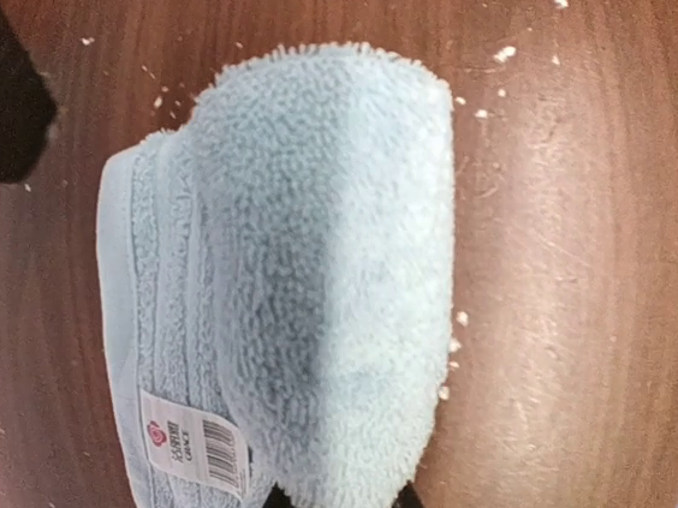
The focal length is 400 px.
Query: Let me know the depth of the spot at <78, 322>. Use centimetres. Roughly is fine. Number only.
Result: 13
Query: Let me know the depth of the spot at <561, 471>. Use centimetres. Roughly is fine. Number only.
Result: 11
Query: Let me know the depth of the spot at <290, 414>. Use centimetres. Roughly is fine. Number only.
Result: 6
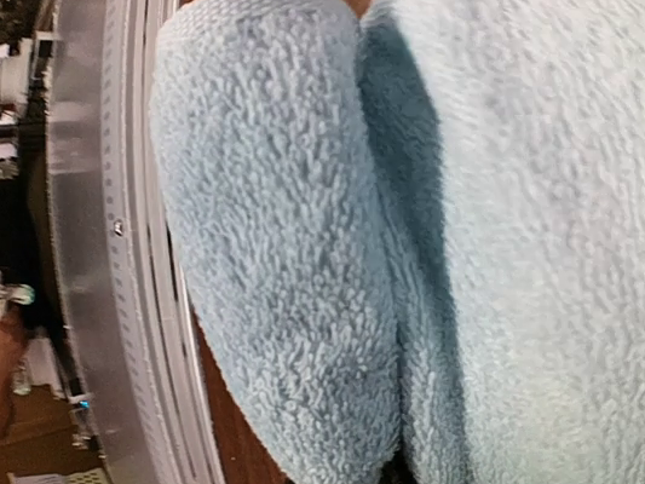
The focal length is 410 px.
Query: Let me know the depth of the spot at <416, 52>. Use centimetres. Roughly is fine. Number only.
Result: 6
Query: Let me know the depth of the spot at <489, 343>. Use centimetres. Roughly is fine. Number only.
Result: 7
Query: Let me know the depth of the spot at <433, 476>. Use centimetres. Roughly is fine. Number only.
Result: 7
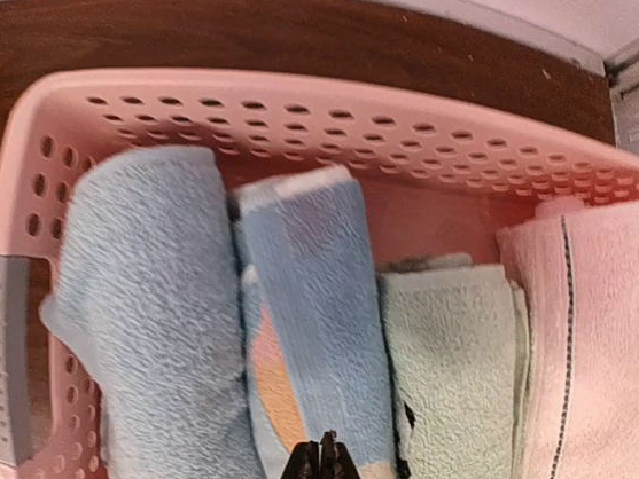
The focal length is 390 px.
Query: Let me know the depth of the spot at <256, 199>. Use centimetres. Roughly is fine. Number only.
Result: 14
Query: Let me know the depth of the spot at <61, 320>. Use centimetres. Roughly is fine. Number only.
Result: 12
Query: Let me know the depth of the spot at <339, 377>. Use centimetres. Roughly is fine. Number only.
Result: 13
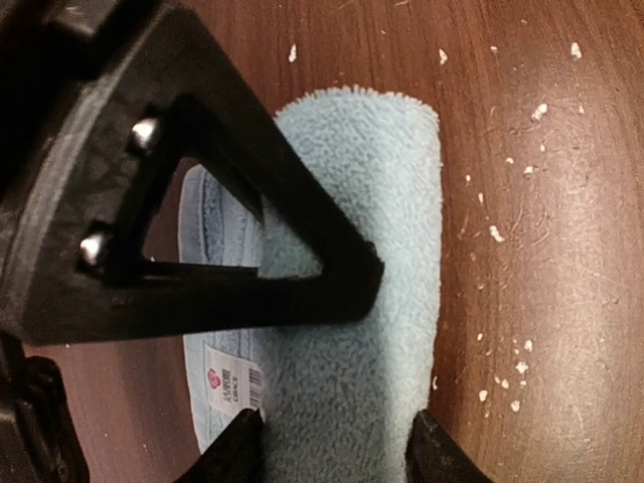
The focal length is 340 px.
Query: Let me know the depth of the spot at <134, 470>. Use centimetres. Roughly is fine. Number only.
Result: 19
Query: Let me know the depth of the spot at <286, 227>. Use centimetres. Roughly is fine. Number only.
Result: 8
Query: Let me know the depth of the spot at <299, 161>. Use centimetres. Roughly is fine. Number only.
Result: 7
